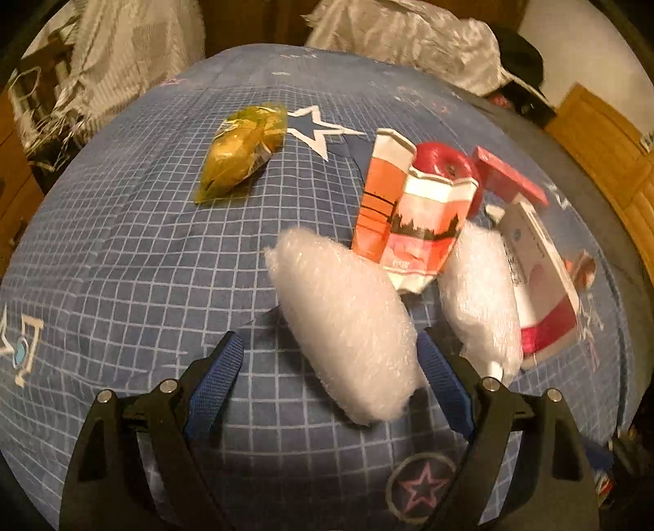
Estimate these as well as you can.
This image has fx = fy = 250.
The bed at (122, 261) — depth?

About 0.122 m.

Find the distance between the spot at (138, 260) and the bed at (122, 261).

About 0.014 m.

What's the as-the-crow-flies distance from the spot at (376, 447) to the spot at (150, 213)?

About 0.206 m.

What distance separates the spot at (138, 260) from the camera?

About 0.126 m.

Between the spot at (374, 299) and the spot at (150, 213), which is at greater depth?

The spot at (150, 213).

